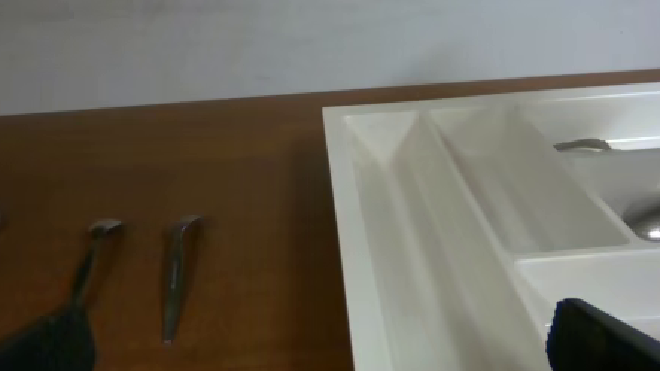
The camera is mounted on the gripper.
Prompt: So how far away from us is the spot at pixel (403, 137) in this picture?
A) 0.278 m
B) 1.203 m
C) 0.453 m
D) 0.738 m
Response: C

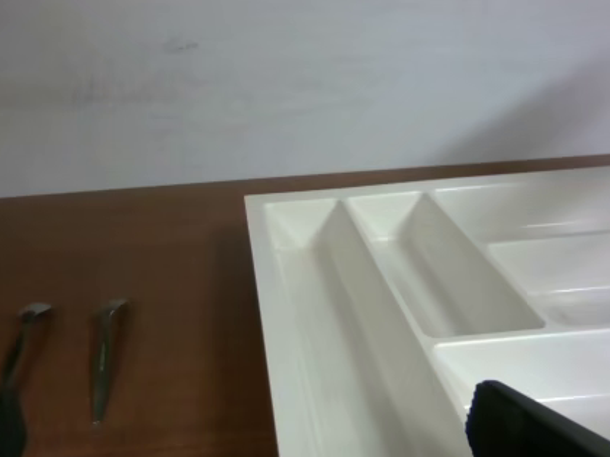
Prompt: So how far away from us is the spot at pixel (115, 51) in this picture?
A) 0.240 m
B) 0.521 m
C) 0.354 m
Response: B

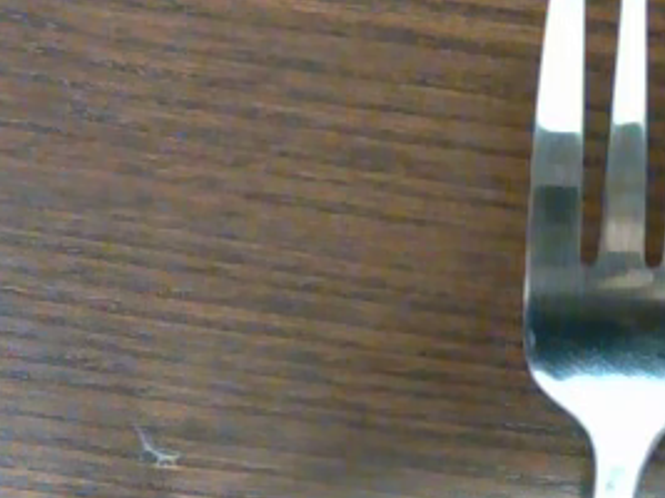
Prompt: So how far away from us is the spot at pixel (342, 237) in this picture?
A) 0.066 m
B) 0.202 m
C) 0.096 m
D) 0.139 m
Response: C

